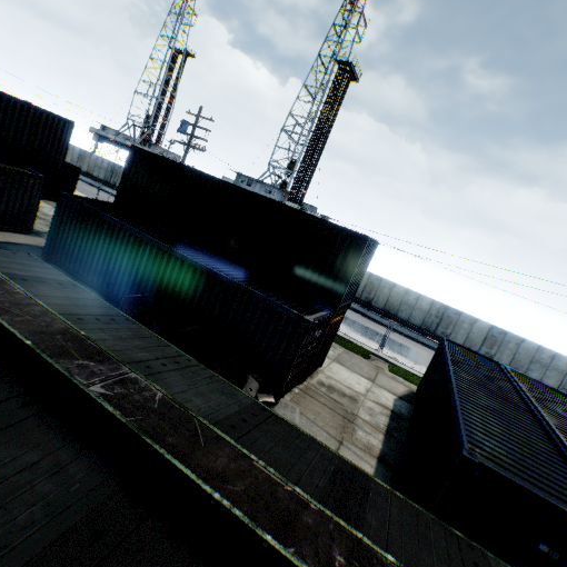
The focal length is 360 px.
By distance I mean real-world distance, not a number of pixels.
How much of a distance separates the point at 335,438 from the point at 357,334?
13.7 meters

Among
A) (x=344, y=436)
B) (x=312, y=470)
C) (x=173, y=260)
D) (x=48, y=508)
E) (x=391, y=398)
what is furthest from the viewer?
(x=391, y=398)

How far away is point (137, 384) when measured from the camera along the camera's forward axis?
3.05 meters

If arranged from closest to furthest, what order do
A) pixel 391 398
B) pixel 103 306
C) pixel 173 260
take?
pixel 103 306 < pixel 173 260 < pixel 391 398

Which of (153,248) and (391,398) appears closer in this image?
(153,248)

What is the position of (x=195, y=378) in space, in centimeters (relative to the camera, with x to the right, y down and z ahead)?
(-101, 108, 406)

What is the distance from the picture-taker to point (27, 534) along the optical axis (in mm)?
1905

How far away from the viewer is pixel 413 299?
109 ft

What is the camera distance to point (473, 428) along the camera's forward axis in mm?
7997

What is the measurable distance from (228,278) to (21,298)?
8.28 metres

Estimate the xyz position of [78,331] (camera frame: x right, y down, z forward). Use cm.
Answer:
(-202, 47, 345)

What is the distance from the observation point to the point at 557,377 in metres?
29.5

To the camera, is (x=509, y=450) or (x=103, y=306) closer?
(x=103, y=306)

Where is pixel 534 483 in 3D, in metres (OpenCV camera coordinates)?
(4.48, 3.56, 6.62)

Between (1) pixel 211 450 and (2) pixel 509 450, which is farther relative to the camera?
(2) pixel 509 450

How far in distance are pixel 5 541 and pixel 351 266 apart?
1191 cm

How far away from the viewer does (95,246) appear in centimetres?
1418

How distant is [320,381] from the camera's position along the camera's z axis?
14.5 m

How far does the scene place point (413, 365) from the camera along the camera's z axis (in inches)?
877

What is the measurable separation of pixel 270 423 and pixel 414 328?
32039 millimetres

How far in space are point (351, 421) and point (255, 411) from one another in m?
9.41

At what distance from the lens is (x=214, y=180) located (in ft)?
49.4

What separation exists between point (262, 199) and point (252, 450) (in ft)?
39.6
